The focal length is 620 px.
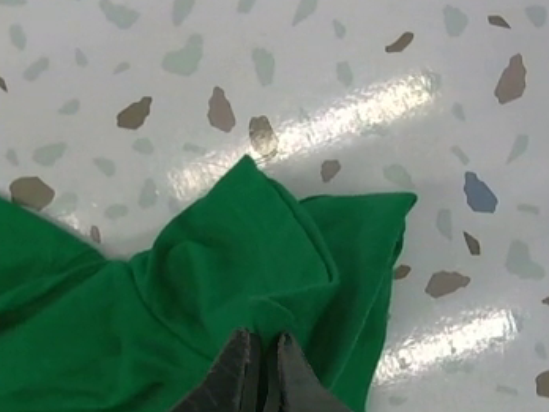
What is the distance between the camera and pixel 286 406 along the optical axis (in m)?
0.093

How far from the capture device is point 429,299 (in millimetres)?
292

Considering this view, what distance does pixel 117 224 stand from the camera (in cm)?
29.4

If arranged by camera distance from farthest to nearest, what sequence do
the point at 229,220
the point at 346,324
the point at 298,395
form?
the point at 229,220
the point at 346,324
the point at 298,395

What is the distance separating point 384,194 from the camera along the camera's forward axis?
276 mm

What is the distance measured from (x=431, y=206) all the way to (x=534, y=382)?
0.099 meters

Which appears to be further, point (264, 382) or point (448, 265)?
point (448, 265)

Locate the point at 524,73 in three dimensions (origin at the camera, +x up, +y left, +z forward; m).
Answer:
(0.060, -0.114, 0.291)

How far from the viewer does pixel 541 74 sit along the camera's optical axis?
29.0cm

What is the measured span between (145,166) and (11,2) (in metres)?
0.097

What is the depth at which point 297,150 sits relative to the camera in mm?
293

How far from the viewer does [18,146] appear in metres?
0.295

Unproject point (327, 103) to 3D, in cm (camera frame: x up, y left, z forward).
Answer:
(4.7, -2.4, 29.2)

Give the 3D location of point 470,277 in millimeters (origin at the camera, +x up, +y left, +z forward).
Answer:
(-34, -93, 291)

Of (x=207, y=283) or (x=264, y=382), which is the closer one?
(x=264, y=382)

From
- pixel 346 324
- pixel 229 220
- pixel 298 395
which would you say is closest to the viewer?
pixel 298 395

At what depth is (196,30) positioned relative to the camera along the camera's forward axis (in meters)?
0.293

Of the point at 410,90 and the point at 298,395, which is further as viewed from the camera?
the point at 410,90

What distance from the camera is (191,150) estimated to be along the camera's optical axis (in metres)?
0.293

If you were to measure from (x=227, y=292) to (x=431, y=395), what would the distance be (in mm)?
113

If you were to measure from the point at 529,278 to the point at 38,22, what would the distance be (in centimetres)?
25.8

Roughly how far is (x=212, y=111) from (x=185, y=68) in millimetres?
23

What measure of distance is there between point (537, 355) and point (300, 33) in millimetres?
188
